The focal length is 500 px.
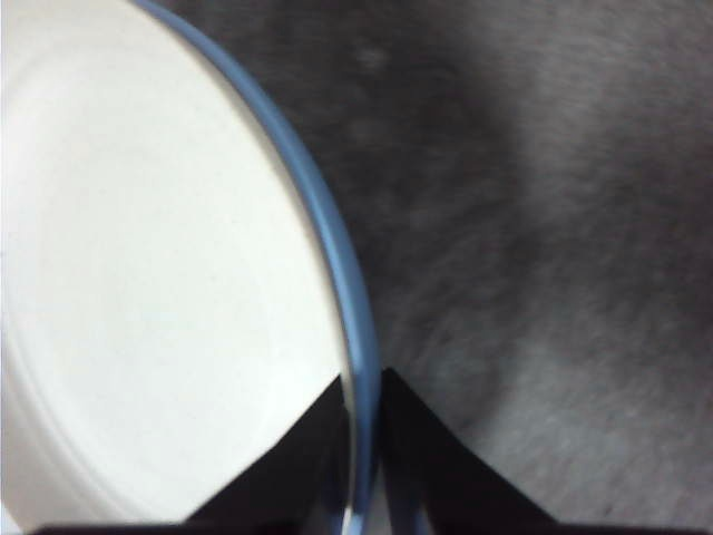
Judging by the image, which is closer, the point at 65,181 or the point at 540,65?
the point at 540,65

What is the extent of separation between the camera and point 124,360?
0.602 ft

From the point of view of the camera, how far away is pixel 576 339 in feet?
0.422

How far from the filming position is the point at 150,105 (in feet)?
0.447

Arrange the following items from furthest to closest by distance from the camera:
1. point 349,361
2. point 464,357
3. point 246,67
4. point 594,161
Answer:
1. point 246,67
2. point 464,357
3. point 594,161
4. point 349,361

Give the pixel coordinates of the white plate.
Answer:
(145, 279)

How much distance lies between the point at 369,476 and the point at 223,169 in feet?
0.268

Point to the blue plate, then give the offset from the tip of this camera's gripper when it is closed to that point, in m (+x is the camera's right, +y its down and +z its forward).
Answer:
(323, 234), offset (-0.010, -0.036, -0.014)

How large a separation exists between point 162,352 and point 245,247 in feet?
0.198

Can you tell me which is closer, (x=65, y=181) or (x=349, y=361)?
(x=349, y=361)

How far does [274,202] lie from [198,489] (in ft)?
0.358

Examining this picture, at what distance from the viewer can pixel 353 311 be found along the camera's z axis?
0.345 feet

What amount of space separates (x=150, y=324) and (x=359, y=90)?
0.102 meters

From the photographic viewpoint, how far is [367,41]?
0.476 feet

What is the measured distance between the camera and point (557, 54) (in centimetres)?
12.2

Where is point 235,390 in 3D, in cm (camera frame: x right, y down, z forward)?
(-3.8, 3.7, 14.9)

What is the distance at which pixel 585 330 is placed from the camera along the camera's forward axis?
0.417 feet

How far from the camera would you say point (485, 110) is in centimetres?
13.2

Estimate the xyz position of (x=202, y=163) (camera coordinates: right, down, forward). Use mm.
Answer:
(-43, -27, 133)
